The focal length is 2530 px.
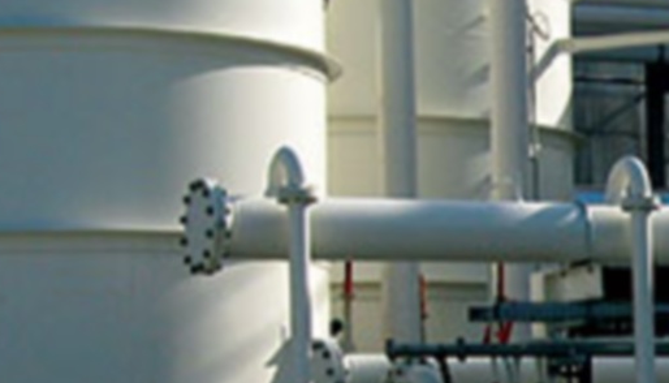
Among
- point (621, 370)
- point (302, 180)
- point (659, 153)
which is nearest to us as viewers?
point (302, 180)

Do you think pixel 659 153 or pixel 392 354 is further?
pixel 659 153

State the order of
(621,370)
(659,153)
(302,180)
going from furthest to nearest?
1. (659,153)
2. (621,370)
3. (302,180)

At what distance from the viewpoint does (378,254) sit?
44.7 ft

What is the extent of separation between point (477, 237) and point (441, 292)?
360 centimetres

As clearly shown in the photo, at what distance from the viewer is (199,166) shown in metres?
13.6

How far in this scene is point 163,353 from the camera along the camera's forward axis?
43.6 ft

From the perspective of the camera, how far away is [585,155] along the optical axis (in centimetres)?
2651

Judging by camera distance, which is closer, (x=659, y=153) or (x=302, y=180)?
(x=302, y=180)

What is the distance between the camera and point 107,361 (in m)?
13.1

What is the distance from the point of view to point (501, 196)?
52.6ft

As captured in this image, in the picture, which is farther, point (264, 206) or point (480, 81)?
point (480, 81)

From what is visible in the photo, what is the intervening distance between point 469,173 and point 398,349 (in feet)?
12.1

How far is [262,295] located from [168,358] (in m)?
0.75

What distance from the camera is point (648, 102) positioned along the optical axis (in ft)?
87.2

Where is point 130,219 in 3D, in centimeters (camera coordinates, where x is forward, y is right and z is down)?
(1329, -106, 15)

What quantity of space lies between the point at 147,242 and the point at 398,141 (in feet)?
8.79

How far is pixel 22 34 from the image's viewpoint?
43.6ft

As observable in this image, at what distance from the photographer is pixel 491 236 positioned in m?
13.8

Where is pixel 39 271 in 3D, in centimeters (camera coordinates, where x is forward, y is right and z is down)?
(1314, -152, 41)

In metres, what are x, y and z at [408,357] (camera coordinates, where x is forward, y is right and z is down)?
(14.23, 0.41, 0.93)

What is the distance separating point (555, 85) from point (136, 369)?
18.9 feet

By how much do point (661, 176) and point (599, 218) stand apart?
41.3 feet
